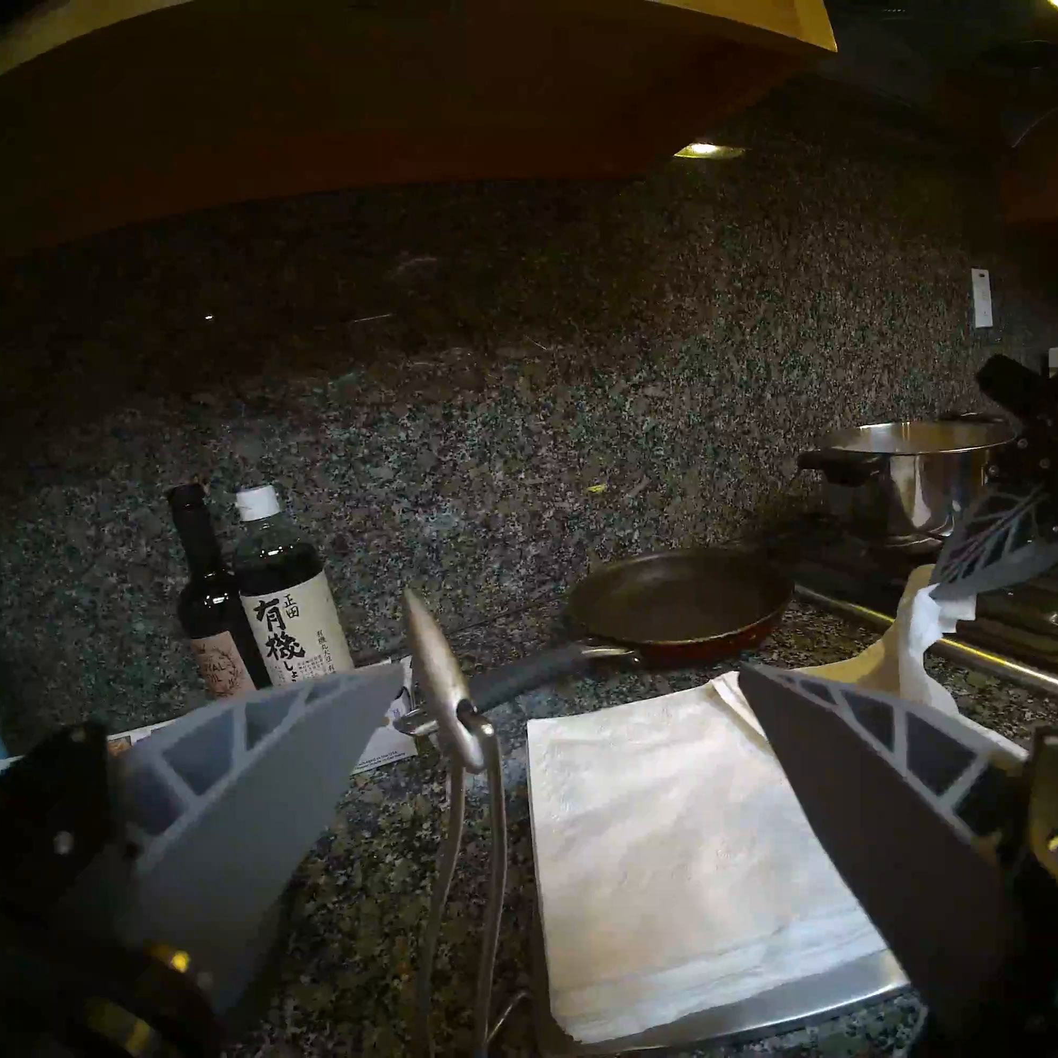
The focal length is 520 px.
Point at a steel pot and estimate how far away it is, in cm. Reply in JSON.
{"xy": [903, 482], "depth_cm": 47.6}
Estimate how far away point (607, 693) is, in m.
0.41
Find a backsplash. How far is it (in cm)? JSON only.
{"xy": [491, 387], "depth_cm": 53.2}
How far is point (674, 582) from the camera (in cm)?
55.1
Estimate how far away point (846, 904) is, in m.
0.17
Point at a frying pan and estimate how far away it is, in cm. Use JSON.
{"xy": [704, 604], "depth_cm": 50.3}
